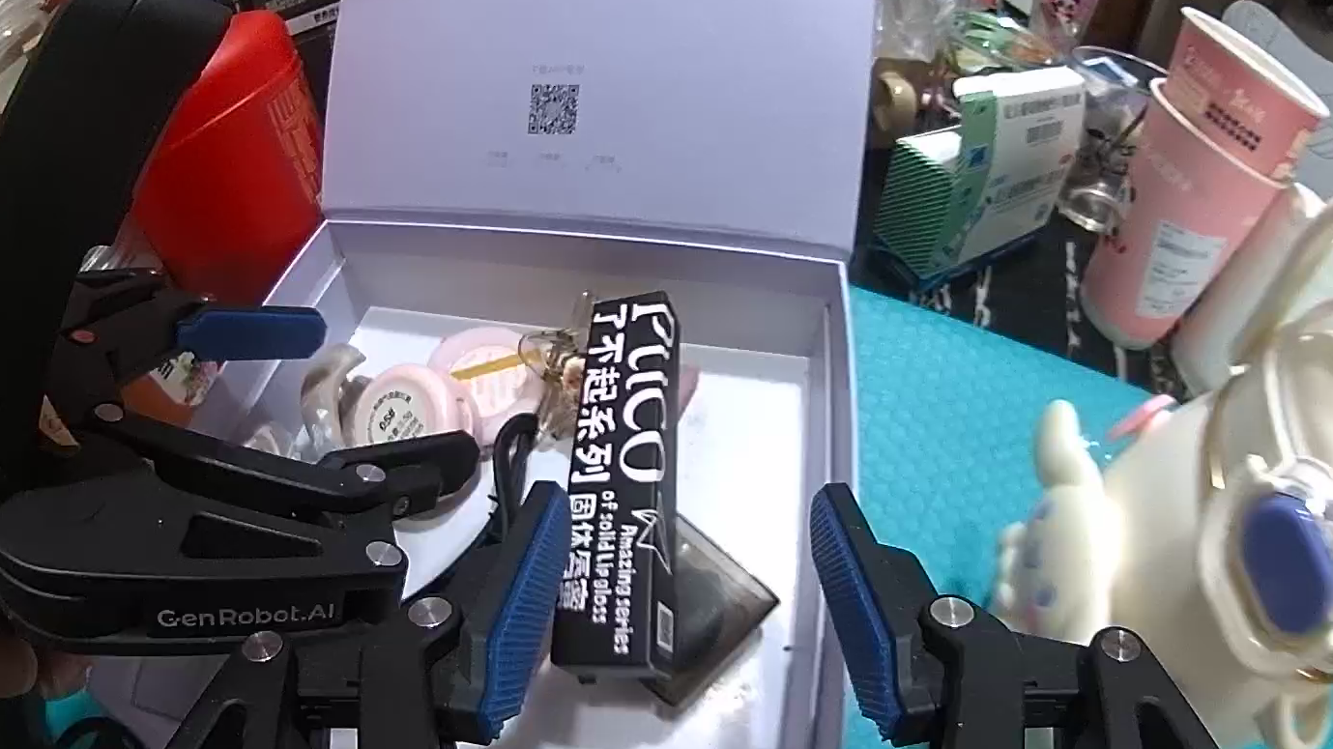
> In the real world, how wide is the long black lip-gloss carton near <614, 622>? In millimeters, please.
To grasp the long black lip-gloss carton near <614, 622>, the gripper must open about 28 mm.
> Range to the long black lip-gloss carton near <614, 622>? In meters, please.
In this image, the depth of the long black lip-gloss carton near <614, 622> is roughly 0.125 m.
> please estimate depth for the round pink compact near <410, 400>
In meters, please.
The round pink compact near <410, 400> is at a depth of 0.187 m.
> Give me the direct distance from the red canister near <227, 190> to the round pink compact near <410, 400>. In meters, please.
The 3D distance between the red canister near <227, 190> and the round pink compact near <410, 400> comes to 0.119 m.
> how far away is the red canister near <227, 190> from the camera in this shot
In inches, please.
The red canister near <227, 190> sits 7.0 in from the camera.
